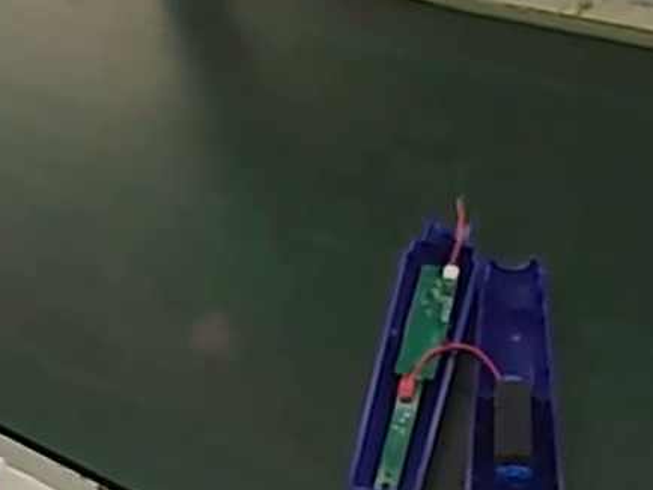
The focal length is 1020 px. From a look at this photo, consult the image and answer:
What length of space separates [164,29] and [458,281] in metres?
0.337

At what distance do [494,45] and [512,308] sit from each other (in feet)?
0.718

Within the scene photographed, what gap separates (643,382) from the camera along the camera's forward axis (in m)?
0.508

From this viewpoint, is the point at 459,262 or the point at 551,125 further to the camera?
the point at 551,125

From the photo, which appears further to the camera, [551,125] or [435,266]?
[551,125]

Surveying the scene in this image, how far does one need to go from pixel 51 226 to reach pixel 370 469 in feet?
0.877

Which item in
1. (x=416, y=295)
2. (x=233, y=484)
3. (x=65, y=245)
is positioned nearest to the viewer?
(x=233, y=484)

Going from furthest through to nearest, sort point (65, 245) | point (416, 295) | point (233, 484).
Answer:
1. point (65, 245)
2. point (416, 295)
3. point (233, 484)

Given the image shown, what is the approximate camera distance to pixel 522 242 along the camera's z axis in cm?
55.7

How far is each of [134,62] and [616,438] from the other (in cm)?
41.6

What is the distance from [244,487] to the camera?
471mm

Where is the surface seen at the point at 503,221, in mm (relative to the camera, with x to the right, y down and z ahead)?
(97, -13, 569)

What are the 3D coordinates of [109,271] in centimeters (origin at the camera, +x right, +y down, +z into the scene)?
(-12.6, 1.5, 58.8)

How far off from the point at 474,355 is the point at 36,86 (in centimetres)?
38.0

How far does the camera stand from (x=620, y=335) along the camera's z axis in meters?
0.523

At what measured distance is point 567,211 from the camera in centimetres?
56.5

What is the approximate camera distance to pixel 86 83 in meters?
0.705

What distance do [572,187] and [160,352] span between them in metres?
0.243

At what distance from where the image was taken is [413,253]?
537 millimetres

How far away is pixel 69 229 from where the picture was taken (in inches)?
24.06

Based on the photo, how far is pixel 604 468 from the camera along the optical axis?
18.99 inches

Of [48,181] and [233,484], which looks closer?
[233,484]

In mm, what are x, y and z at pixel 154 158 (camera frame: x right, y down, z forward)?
(-111, -56, 653)
